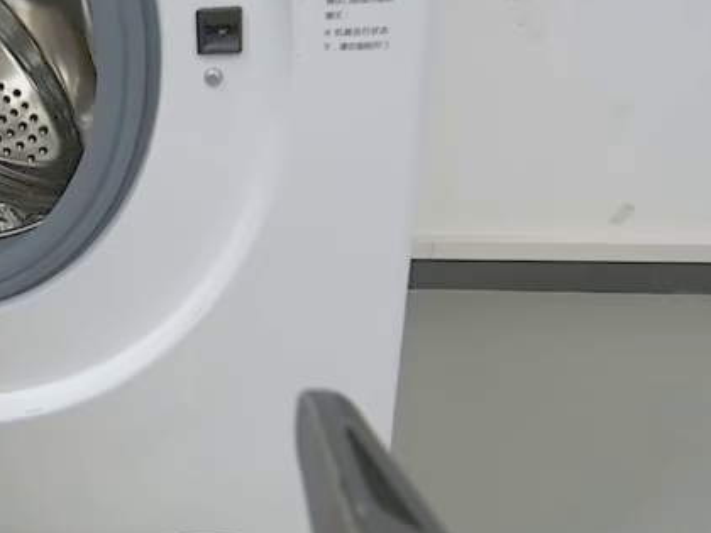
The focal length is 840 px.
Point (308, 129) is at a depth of 43.2 cm.
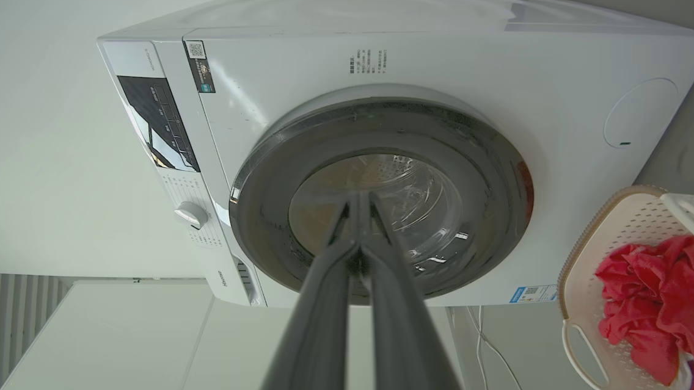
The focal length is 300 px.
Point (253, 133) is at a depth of 44.0 cm.
